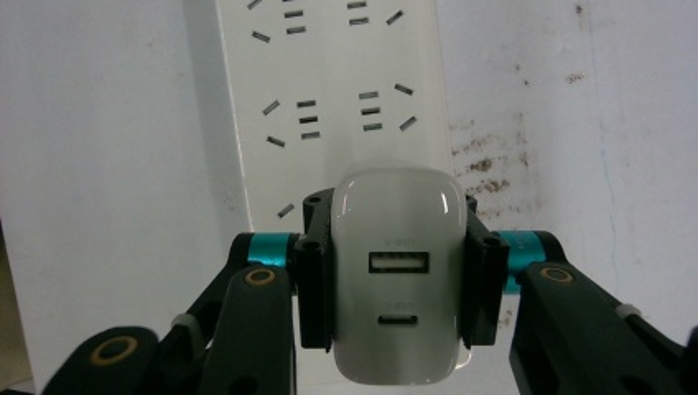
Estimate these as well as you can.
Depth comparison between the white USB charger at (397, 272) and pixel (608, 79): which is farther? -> pixel (608, 79)
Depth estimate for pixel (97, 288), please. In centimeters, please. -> 17.8 centimeters
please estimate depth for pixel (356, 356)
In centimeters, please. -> 8.7 centimeters
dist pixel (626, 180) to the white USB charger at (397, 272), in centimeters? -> 15.4 centimeters
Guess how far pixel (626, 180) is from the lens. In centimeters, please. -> 17.2 centimeters
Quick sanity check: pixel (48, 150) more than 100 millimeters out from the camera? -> yes
